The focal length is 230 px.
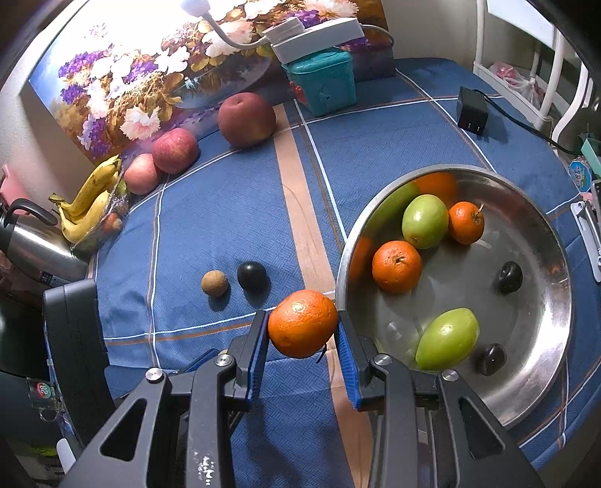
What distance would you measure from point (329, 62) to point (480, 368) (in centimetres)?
34.7

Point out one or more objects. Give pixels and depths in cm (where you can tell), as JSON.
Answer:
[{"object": "black plug-in power adapter", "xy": [472, 113], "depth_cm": 17.7}, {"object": "blue plaid cloth", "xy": [225, 210], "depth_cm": 25.1}, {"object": "steel thermos jug", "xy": [38, 244]}, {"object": "white wire rack", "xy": [552, 78]}]

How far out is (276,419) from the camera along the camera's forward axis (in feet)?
0.534

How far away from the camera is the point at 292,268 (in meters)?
0.205

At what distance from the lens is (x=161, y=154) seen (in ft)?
0.898

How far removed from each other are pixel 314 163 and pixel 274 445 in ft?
0.943

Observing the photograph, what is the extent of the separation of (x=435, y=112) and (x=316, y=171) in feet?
0.656

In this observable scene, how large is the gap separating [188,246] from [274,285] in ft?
0.412

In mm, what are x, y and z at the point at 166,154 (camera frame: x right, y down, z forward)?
(-195, -154, 274)

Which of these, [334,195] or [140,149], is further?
[140,149]

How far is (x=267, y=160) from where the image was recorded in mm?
262

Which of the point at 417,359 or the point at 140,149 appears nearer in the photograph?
the point at 417,359

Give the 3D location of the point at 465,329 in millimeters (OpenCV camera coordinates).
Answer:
(110, 47, 119)

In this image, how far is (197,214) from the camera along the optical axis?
0.265 metres

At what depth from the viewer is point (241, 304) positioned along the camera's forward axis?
20.9 centimetres

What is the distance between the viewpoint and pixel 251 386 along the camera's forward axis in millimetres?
69

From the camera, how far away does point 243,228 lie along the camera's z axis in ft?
0.772

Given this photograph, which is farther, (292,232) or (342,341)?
(292,232)
